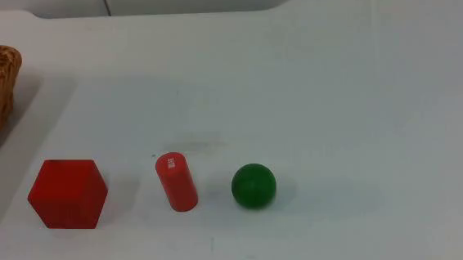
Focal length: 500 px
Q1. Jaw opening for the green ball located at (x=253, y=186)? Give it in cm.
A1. It measures about 4 centimeters.

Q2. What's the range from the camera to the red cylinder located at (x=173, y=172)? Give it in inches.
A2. Roughly 18 inches.

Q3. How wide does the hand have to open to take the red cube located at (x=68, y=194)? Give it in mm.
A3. About 72 millimeters, judging by the image.

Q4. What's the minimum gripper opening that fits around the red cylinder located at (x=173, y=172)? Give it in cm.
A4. About 3 centimeters.

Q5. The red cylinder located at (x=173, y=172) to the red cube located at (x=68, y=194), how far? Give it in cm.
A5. approx 10 centimeters

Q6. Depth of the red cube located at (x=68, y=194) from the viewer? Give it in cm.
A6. Roughly 46 centimeters.

